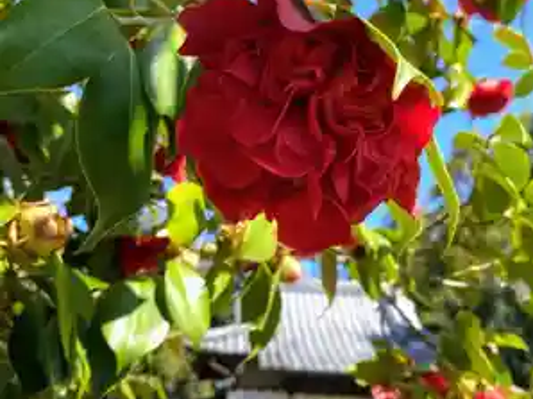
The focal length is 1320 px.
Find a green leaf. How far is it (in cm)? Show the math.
Location: (115, 144)
Edges: (113, 228), (118, 52)
Size in pixels = √((118 − 113)² + (228 − 52)²) = 176 px
Real size ≈ 6.8 cm
Depth = focal length × real size ÷ size in pixels = 1320 × 6.8 ÷ 176 = 51.0 cm
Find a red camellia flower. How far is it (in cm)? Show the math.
Location: (299, 117)
Edges: (192, 6), (410, 210)
Size in pixels = √((410 − 192)² + (210 − 6)²) = 299 px
Real size ≈ 11.6 cm
Depth = focal length × real size ÷ size in pixels = 1320 × 11.6 ÷ 299 = 51.2 cm
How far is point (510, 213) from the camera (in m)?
0.601
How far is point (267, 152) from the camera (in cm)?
51.3
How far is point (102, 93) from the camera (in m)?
0.511
